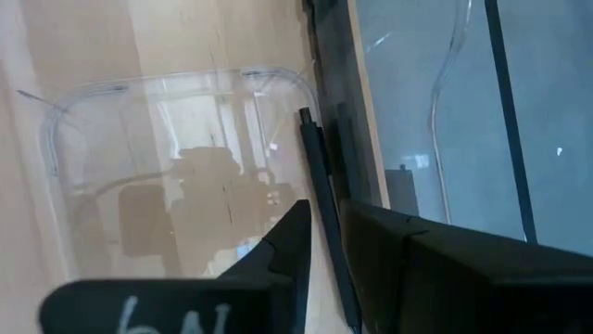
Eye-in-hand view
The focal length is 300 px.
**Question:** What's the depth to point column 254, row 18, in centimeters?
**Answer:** Somewhere near 18.3 cm.

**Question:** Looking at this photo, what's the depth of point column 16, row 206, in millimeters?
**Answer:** Around 147 mm.

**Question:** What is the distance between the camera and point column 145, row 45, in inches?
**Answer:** Close to 6.5 in.

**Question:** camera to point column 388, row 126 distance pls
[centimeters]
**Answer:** It's about 20.9 cm away.

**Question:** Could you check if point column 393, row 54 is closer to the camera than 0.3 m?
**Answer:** Yes.

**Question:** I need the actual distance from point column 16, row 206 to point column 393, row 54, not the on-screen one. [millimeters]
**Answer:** The distance is about 238 mm.

